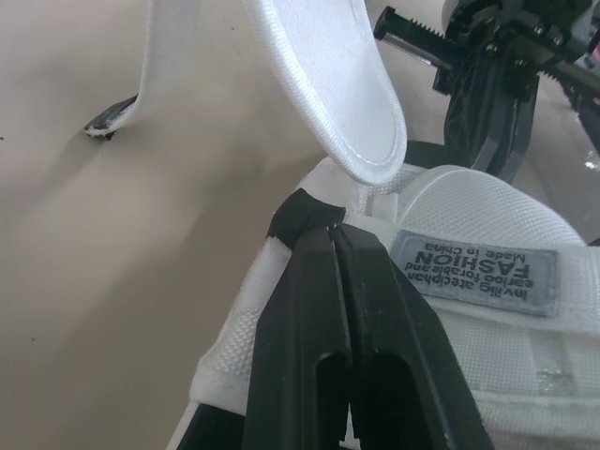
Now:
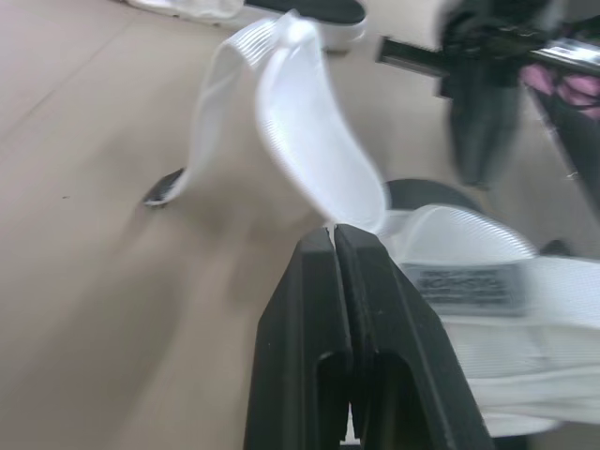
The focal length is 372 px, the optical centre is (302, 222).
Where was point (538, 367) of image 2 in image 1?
moved
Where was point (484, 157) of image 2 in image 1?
moved
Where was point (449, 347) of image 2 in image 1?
on the gripper
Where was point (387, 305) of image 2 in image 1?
on the gripper
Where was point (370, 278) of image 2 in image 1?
on the gripper
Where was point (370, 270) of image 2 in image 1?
on the gripper
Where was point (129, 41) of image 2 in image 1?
out of view
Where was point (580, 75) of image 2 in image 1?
out of view
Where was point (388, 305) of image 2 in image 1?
on the gripper
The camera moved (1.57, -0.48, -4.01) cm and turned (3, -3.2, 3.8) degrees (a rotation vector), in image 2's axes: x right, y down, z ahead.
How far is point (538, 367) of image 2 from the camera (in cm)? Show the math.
In image 1: it moved, so can't triangulate
Depth by eye ~ 10.5 cm
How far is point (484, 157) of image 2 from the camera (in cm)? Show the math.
In image 1: it moved, so can't triangulate
Depth by eye ~ 17.5 cm
